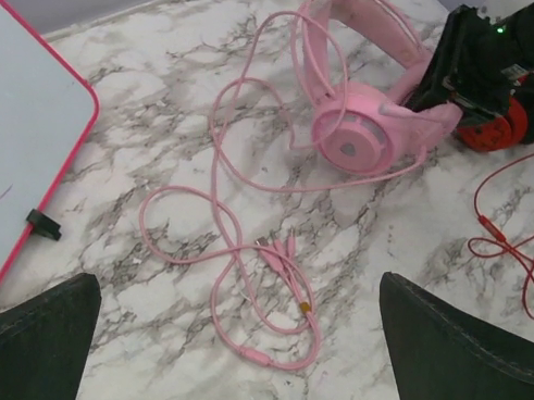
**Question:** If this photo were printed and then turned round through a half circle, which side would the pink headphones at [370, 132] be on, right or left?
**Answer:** left

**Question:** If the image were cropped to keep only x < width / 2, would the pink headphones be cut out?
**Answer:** yes

